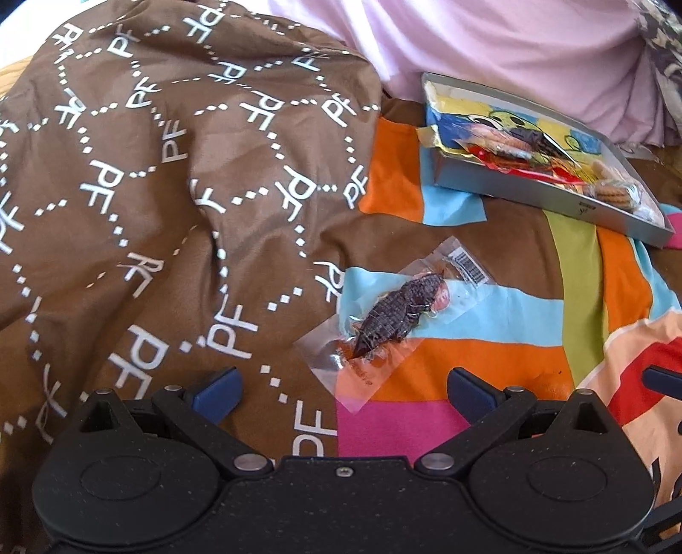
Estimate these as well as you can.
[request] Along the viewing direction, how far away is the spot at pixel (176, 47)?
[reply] 170 mm
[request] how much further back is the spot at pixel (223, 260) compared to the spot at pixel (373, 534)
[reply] 117 mm
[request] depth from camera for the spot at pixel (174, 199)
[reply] 174 mm
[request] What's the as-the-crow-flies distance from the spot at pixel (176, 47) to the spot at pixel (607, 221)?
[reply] 445 mm
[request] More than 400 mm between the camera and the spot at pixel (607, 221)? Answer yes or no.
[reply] No
